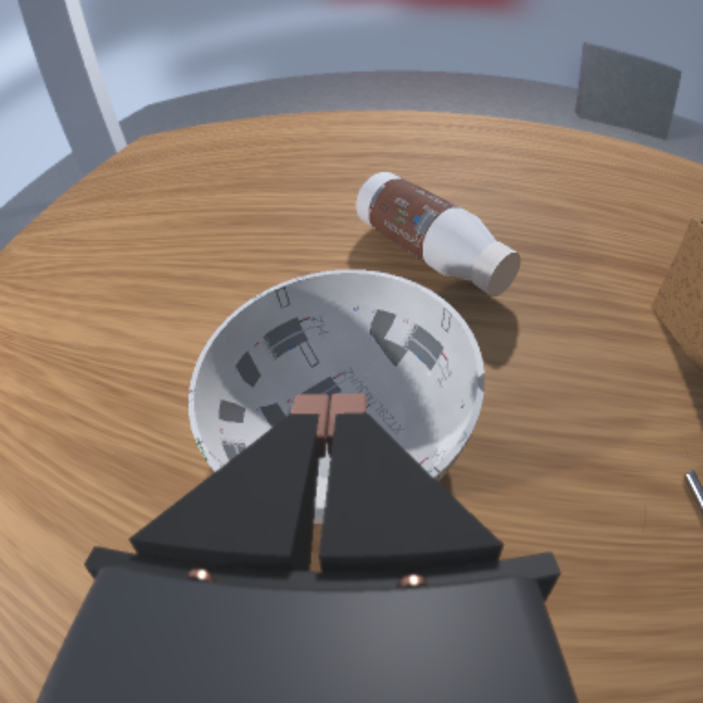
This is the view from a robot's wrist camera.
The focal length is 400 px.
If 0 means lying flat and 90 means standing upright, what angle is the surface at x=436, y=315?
about 83°
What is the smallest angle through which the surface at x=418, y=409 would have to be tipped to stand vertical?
about 55°
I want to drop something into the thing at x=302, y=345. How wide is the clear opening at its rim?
about 11 centimetres
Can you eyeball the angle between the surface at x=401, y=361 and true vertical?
about 49°
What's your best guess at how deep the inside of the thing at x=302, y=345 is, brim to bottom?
about 4 centimetres
